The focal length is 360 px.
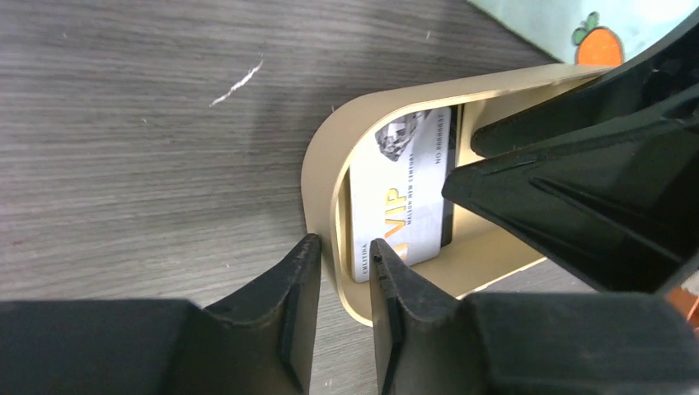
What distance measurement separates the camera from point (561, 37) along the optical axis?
198 mm

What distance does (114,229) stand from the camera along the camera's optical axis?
13.6 cm

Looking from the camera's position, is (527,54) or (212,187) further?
(527,54)

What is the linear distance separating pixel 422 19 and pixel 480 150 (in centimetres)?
7.4

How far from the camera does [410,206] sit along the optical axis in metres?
0.177

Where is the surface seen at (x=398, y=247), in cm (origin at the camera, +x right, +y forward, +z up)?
(2.6, 18.4, -2.4)

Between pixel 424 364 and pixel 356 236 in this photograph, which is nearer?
pixel 424 364

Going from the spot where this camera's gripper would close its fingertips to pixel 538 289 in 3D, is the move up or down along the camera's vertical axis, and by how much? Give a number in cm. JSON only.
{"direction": "down", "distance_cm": 5.8}

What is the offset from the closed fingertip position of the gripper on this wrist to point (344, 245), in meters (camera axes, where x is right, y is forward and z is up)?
(0.000, 0.023, -0.004)

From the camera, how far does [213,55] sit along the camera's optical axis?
0.129 meters

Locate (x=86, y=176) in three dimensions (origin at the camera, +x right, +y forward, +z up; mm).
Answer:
(-94, 125, 8)

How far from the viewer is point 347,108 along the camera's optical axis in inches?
5.81

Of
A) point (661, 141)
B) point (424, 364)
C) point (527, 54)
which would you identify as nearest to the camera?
point (424, 364)

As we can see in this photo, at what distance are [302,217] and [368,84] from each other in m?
0.069

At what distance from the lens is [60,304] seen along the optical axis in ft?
0.113

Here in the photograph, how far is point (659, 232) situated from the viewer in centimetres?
11.3

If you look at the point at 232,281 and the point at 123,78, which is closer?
the point at 123,78

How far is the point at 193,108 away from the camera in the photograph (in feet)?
0.434

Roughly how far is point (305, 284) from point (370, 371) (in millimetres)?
169

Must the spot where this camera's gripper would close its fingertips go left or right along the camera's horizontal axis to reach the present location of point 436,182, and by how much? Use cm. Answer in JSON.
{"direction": "right", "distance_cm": 4.6}

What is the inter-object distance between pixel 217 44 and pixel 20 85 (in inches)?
2.40

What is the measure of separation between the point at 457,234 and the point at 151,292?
6.33 inches

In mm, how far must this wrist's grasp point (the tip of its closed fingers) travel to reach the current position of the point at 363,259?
30

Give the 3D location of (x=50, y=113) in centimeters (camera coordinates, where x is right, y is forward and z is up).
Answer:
(-9.7, 11.4, 2.8)

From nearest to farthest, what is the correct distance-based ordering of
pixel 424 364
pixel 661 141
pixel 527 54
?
pixel 424 364, pixel 661 141, pixel 527 54

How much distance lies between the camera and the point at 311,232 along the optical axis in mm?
154

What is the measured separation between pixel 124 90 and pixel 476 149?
0.537ft
